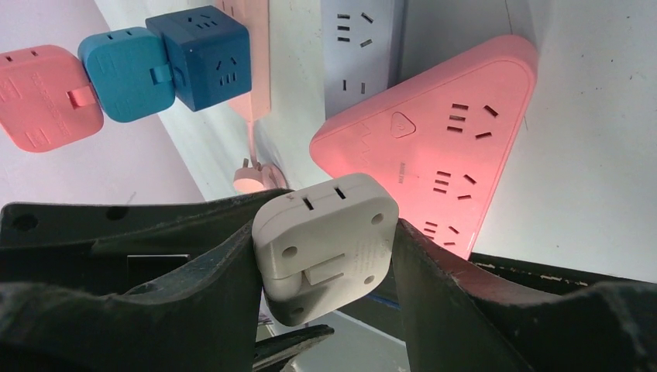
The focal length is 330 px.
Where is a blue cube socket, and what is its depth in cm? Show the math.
Location: (204, 36)
Endpoints: (172, 65), (248, 35)
Size in the image = sqrt((248 - 172)^2 + (65 - 35)^2) = 82 px
Physical size ≈ 6.5 cm
Depth = focal length * physical size / size in the image = 330 * 6.5 / 82 = 26.2 cm
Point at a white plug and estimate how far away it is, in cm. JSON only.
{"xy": [325, 225], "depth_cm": 11.6}
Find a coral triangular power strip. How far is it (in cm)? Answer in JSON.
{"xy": [425, 137], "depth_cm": 18.1}
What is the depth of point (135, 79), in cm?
24.9
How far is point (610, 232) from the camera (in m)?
0.177
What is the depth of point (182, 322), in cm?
6.1
